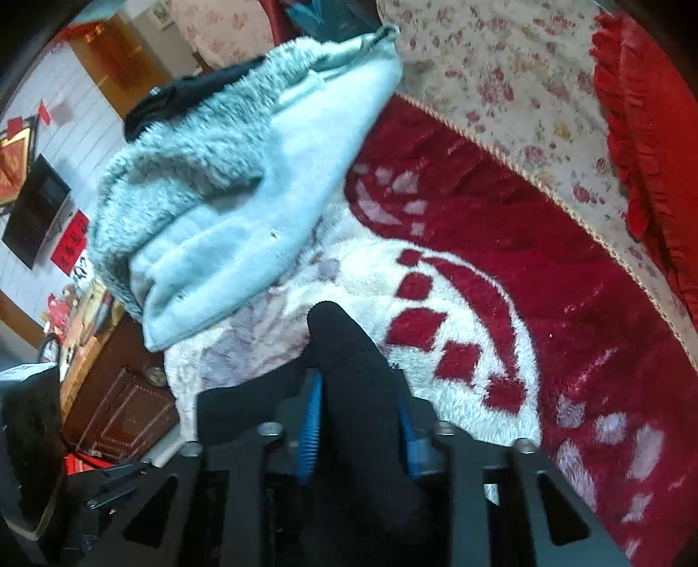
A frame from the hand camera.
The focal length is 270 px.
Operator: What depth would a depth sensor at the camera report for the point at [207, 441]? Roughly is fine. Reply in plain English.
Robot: Seen from the camera, the point at [207, 441] lies at a depth of 12 centimeters.
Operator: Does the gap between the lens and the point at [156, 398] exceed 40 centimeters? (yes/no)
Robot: yes
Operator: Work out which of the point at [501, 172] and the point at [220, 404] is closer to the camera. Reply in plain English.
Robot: Between the point at [501, 172] and the point at [220, 404], the one more in the foreground is the point at [220, 404].
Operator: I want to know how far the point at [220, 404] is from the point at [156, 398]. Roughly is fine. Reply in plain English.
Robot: The direct distance between the point at [220, 404] and the point at [156, 398] works out to 69 centimeters.
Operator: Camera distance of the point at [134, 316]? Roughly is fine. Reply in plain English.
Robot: Seen from the camera, the point at [134, 316] lies at a depth of 29 centimeters.
